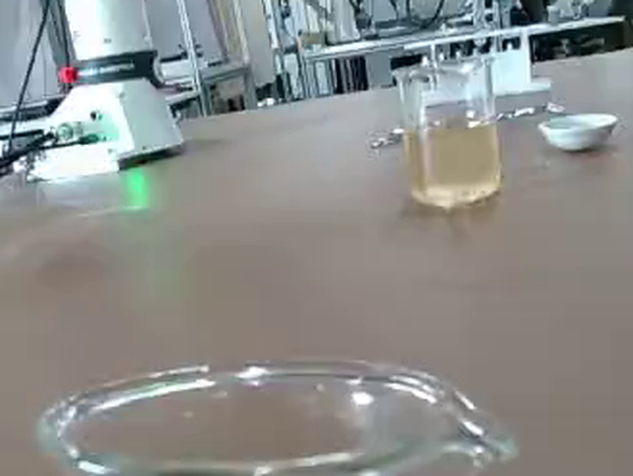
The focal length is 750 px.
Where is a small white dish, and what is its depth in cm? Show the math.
Pixel: (572, 133)
Edge pixels: (543, 132), (610, 132)
Size in pixels = 610 - 543 = 67 px
Physical size ~ 5.8 cm
Depth = focal length * physical size / size in pixels = 750 * 5.8 / 67 = 64.9 cm
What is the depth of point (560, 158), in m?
0.659
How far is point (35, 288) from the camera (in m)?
0.523
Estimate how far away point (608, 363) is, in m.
0.288
